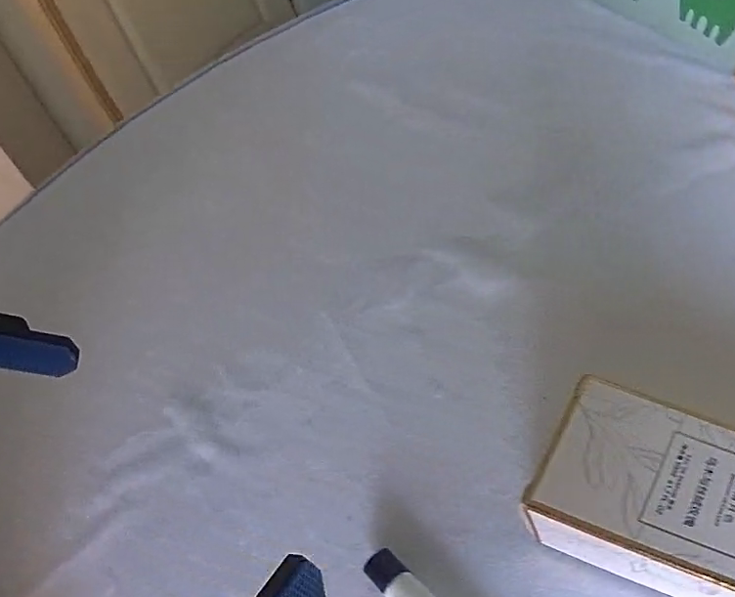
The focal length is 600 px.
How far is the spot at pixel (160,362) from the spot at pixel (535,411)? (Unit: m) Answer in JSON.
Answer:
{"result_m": 0.206}
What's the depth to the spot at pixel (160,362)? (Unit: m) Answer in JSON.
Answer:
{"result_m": 0.322}
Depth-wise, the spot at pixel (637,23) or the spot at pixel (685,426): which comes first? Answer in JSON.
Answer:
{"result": "spot at pixel (685,426)"}
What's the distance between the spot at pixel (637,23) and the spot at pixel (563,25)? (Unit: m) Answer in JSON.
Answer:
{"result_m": 0.055}
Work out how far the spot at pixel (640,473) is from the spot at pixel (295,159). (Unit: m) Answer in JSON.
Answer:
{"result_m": 0.302}
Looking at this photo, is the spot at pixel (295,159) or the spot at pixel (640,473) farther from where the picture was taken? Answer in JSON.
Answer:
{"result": "spot at pixel (295,159)"}
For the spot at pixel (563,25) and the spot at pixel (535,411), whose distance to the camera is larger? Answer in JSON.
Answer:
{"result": "spot at pixel (563,25)"}
